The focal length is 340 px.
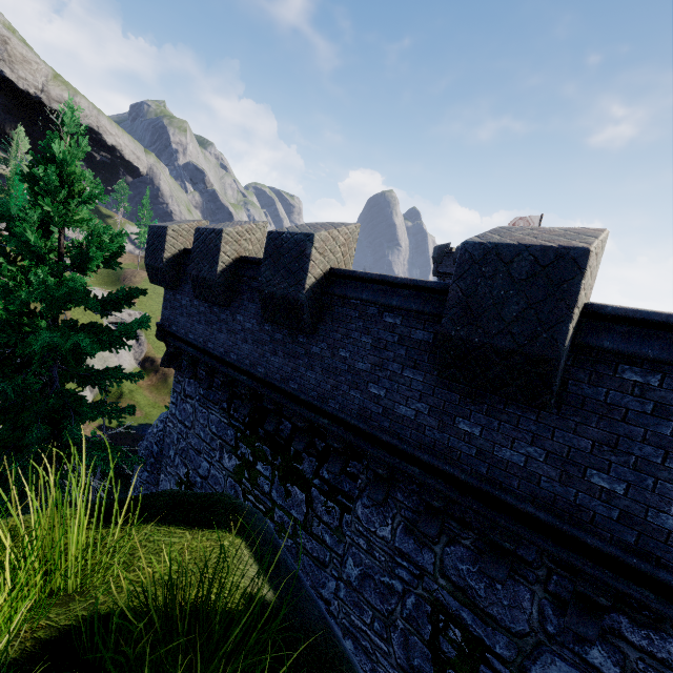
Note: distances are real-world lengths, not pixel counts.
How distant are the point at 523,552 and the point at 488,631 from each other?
4.47 ft

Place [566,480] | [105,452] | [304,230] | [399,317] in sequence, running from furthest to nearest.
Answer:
[105,452] → [304,230] → [399,317] → [566,480]

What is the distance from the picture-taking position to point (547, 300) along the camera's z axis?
3605mm

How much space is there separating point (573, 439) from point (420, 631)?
13.8 ft

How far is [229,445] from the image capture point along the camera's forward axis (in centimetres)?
908

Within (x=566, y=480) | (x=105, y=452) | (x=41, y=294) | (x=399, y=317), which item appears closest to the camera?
(x=566, y=480)

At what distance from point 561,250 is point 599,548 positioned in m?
3.22

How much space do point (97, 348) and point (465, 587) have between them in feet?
31.5

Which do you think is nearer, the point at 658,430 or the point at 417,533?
the point at 658,430

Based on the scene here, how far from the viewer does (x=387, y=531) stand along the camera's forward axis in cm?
592

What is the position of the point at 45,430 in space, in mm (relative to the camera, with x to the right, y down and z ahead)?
(-6673, 2160, 7723)

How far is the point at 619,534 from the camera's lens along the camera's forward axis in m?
3.57

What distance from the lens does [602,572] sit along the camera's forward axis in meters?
3.72

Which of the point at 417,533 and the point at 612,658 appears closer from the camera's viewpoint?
the point at 612,658

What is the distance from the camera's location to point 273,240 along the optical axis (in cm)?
656

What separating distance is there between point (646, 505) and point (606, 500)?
1.06 feet

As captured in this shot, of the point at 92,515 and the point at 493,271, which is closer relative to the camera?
the point at 92,515

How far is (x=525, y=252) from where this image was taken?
3758mm

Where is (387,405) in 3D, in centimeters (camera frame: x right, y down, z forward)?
(82, 111, 542)

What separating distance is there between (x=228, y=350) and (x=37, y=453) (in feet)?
17.2

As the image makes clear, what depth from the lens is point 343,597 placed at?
21.3 ft

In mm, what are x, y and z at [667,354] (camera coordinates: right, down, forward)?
(3265, 182, 3322)

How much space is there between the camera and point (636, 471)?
11.5 ft
